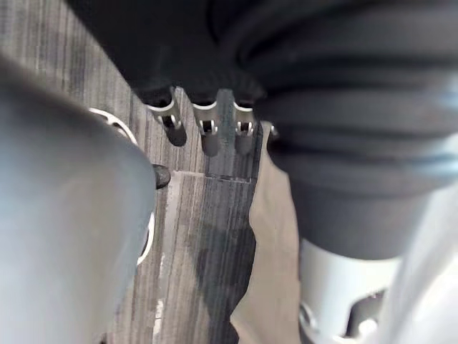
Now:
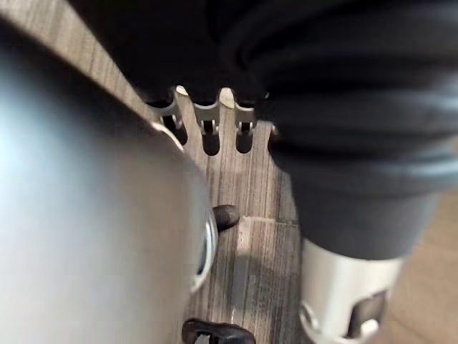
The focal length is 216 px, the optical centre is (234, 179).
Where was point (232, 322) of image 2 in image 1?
[161, 267]
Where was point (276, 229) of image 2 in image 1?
[205, 183]
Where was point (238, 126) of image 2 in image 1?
on the gripper
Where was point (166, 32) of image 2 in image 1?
on the gripper
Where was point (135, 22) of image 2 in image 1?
on the gripper
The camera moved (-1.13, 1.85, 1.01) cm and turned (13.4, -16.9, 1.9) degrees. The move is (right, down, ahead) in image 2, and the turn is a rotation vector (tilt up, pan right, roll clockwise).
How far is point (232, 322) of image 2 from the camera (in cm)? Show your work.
Same point in image 1: (161, 267)
Lens distortion: small
Without the rotation = (161, 267) rotated by (-13.4, 16.9, -1.9) degrees = (227, 328)
Shift in y = 328 - 322 = 6 px, too small to triangulate
Depth ≈ 56.1 cm
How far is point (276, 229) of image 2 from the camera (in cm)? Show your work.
Same point in image 1: (205, 183)
Lens distortion: small
Without the rotation = (205, 183) rotated by (-13.4, 16.9, -1.9) degrees = (271, 235)
Shift in y = 235 - 229 = 6 px, too small to triangulate
Depth ≈ 58.0 cm
